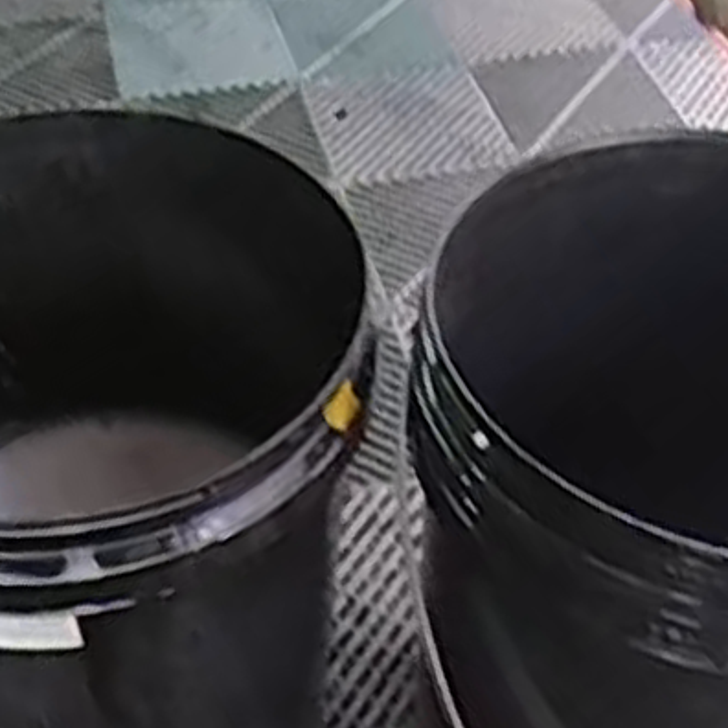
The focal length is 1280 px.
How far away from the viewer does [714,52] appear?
1462mm

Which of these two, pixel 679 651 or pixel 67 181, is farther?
pixel 67 181

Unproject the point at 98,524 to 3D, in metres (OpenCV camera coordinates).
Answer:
(-0.108, 0.065, 0.525)

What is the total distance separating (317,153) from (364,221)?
0.365 ft

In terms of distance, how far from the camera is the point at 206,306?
768 millimetres

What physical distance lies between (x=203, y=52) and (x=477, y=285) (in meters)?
0.818

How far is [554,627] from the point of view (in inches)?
22.95

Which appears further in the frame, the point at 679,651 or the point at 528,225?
the point at 528,225

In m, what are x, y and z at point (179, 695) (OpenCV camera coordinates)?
(-0.090, 0.161, 0.639)

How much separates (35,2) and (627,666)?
1189 millimetres

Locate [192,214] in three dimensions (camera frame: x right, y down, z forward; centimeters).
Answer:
(-9.9, -8.6, 73.2)

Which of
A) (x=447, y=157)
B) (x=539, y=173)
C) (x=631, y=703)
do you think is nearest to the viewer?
(x=631, y=703)

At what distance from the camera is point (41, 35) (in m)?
1.444

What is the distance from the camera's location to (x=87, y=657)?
603mm

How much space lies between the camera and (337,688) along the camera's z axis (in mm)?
884

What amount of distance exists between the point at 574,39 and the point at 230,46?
0.404 m

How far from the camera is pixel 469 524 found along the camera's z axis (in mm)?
587

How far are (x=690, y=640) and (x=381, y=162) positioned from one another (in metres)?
0.839

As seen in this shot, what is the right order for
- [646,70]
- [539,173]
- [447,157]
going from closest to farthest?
[539,173] < [447,157] < [646,70]

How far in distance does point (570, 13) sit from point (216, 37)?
1.432ft

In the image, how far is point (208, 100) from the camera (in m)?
1.386

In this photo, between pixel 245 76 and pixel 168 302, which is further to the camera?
pixel 245 76

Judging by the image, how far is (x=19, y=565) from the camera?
1.730ft
